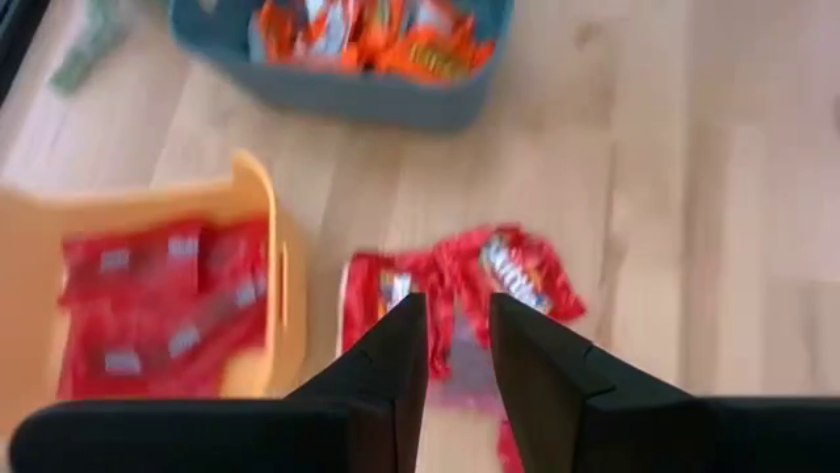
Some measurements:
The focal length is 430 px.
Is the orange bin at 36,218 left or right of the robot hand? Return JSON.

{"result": "left"}

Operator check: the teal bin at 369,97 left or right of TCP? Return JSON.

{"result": "left"}

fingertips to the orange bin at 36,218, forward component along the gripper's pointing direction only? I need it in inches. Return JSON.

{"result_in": 6.1}

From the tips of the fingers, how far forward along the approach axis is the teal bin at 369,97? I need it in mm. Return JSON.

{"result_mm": 178}

